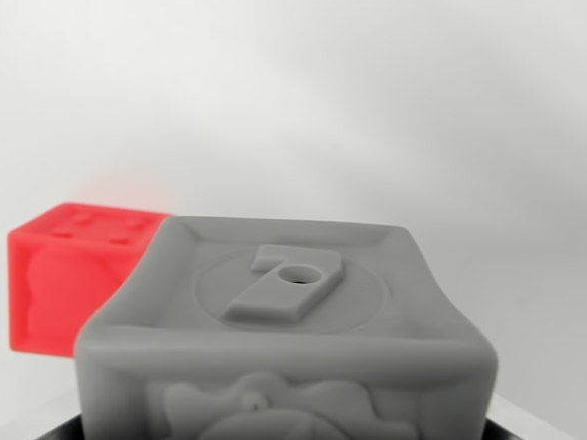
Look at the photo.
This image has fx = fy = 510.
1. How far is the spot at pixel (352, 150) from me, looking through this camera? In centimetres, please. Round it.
25 cm.
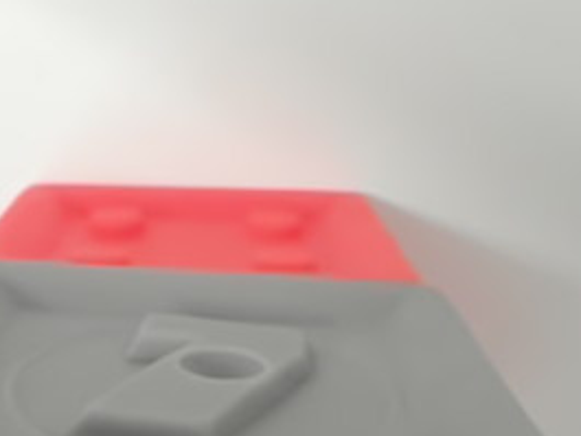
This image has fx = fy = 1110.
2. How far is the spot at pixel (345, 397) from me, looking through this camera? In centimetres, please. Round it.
10 cm.
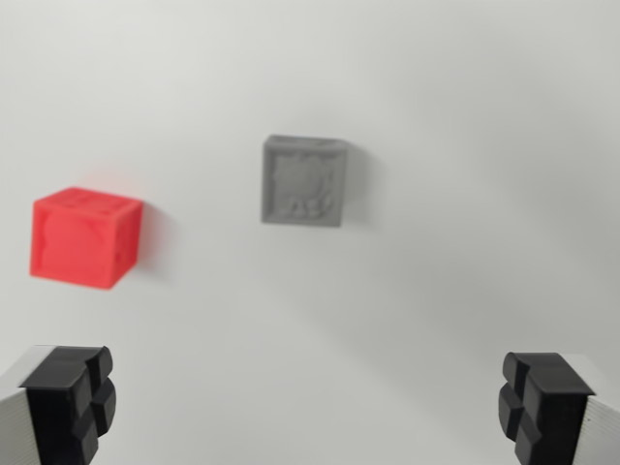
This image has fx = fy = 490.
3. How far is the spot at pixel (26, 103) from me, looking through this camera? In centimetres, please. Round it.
35 cm.
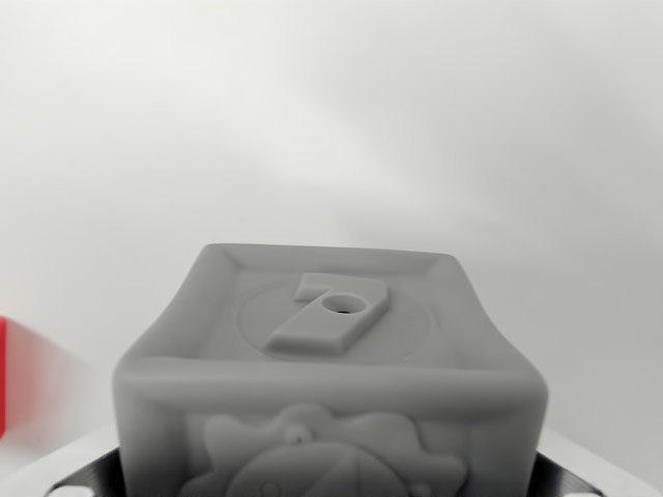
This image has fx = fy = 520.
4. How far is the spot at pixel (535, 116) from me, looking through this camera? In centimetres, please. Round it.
18 cm.
